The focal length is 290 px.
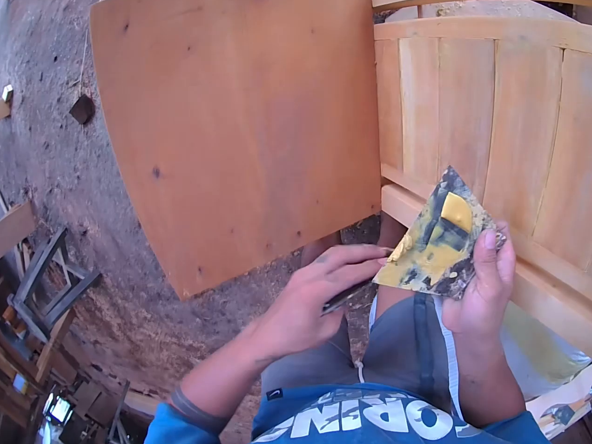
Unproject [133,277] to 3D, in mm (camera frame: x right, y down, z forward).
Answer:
(-862, 286, 1310)

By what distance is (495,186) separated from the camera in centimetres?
25.9

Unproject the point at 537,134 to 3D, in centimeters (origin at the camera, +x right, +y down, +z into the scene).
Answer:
(22.3, -8.3, 18.8)

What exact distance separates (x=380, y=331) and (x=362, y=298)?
80.6 centimetres

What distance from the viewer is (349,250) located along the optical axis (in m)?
0.267

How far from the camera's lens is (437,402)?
0.361 meters

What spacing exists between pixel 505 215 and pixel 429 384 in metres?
0.312

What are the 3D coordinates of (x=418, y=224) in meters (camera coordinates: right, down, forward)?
(0.094, 0.002, 0.207)

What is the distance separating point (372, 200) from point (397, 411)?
35.6cm

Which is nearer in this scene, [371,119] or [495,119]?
[495,119]

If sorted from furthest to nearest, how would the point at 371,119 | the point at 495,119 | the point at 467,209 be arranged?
the point at 371,119 → the point at 495,119 → the point at 467,209

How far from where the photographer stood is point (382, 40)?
1.113ft

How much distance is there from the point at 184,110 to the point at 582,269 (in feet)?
1.572

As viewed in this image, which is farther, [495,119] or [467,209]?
[495,119]

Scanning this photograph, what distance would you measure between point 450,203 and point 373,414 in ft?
0.668

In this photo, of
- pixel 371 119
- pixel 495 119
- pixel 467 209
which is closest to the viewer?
pixel 467 209

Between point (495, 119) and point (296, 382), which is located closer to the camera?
point (495, 119)

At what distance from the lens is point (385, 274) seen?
22.2 cm

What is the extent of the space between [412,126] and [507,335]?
24.42 inches

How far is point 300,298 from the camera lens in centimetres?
25.1

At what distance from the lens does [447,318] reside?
0.794 feet

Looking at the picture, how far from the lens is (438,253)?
0.216 meters

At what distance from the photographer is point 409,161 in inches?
15.38
